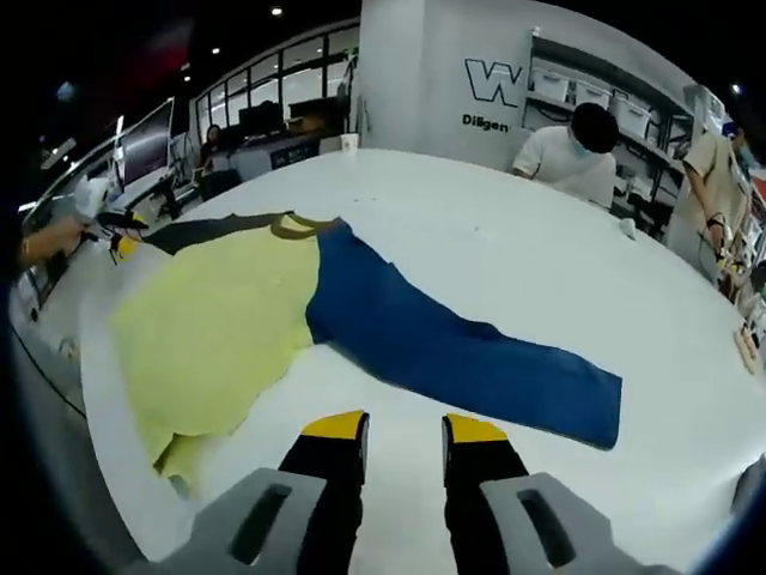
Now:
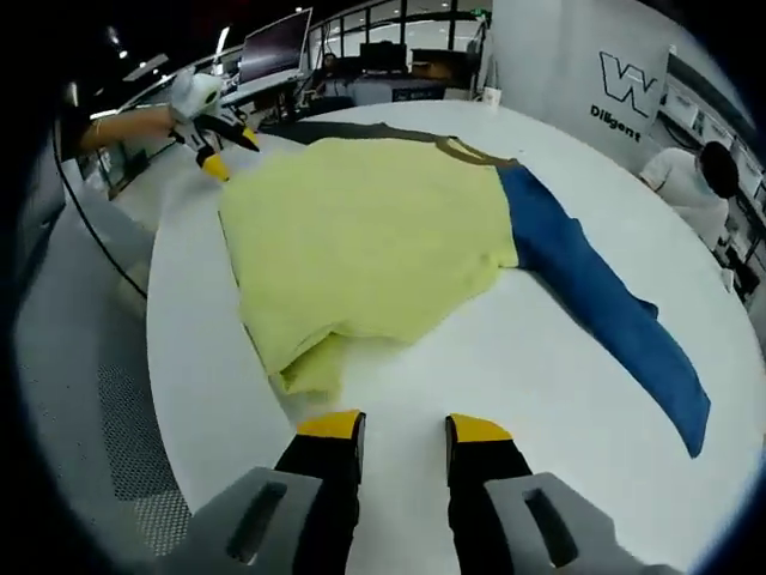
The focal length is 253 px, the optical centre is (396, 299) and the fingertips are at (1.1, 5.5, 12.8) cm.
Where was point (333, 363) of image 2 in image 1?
[188, 454]
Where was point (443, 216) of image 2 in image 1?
[256, 311]
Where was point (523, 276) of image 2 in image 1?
[320, 348]
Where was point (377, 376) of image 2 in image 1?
[216, 460]
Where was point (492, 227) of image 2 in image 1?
[290, 309]
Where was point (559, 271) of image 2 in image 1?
[355, 333]
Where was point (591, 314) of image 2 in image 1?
[387, 365]
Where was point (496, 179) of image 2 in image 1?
[315, 249]
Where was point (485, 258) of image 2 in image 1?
[282, 344]
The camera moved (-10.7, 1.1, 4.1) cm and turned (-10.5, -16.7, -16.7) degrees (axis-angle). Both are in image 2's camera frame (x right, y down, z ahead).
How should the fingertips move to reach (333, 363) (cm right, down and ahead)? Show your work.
Match in image 1: (188, 454)
Lens distortion: too large to triangulate
Depth by eye ≈ 13.5 cm
Right of the camera ≈ -3.5 cm
Down from the camera ≈ 3.6 cm
From the fingertips = (right, down, depth) − fingertips = (-3.5, 3.6, 13.5) − (1.1, 5.5, 12.8) = (-4.6, -1.9, 0.7) cm
Is that point where the fingertips would close? no
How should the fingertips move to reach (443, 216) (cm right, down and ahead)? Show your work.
Match in image 1: (256, 311)
Lens distortion: too large to triangulate
Depth by eye ≈ 21.6 cm
Right of the camera ≈ 4.2 cm
Down from the camera ≈ -7.4 cm
From the fingertips = (right, down, depth) − fingertips = (4.2, -7.4, 21.6) − (1.1, 5.5, 12.8) = (3.1, -12.9, 8.8) cm
Is that point where the fingertips would close? no
